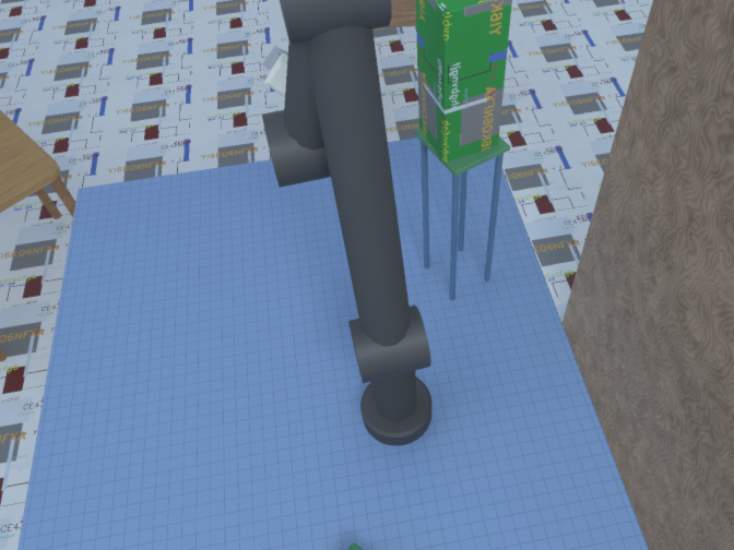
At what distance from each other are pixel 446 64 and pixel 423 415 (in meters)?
0.431

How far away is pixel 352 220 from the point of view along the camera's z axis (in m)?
0.599

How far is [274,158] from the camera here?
611mm

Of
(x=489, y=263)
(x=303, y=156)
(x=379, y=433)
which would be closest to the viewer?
(x=303, y=156)

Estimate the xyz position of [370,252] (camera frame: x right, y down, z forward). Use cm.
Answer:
(0.4, -2.1, 61.8)

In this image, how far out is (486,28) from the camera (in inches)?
25.30

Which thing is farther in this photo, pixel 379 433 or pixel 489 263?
pixel 489 263

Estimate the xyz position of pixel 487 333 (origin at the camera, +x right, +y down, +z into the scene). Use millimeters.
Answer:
(175, 85, 940)

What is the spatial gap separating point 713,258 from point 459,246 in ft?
1.308

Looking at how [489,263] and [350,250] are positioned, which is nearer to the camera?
[350,250]

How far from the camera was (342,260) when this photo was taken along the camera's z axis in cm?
104.4

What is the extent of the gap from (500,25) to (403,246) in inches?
18.06

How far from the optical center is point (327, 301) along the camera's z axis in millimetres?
999

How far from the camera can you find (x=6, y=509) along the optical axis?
166.8 centimetres

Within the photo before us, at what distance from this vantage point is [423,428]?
0.838m

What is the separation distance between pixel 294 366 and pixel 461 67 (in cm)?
47.9

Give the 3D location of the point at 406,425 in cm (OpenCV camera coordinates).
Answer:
(5.1, 19.1, 83.0)

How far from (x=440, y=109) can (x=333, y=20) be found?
0.257 metres

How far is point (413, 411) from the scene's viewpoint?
33.01 inches

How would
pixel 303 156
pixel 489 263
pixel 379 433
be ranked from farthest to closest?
1. pixel 489 263
2. pixel 379 433
3. pixel 303 156

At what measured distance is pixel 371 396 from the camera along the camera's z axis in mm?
859

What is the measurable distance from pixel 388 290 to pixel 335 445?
30.2cm
